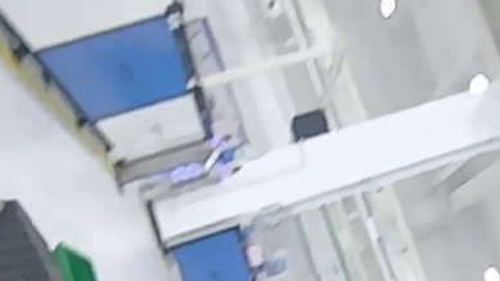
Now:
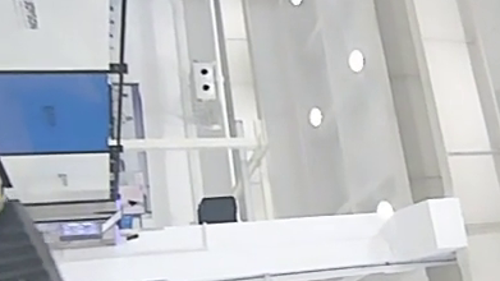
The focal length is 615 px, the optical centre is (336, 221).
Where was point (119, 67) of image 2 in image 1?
[175, 6]
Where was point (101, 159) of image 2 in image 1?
[187, 101]
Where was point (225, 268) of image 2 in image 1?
[331, 180]
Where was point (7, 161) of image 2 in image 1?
[103, 125]
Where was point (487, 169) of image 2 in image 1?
out of view
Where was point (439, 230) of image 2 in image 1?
out of view
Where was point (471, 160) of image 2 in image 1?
out of view
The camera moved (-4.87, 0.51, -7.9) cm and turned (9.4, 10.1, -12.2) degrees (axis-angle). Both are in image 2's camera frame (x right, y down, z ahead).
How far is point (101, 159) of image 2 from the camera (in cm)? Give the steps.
Match in image 1: (187, 101)
Lens distortion: small
Corrected for the turn = (187, 101) rotated by (-9.4, -10.1, 12.2) degrees = (91, 158)
Parallax in x = 91 − 101 = -10 px
Pixels from centre = 91 − 336 = -245 px
Depth = (focal length × move right − pixels from centre × move ahead) / parallax = (615 × (-4.87) − (-245) × (-7.9)) / (-10) = (-2995.05 − 1935.5) / (-10) = -4930.55 / (-10) = 493.1 cm
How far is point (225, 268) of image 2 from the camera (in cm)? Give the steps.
Match in image 1: (331, 180)
Lens distortion: small
Corrected for the turn = (331, 180) rotated by (-9.4, -10.1, 12.2) degrees = (220, 269)
Parallax in x = 220 − 225 = -5 px, too small to triangulate
Depth ≈ 591.0 cm
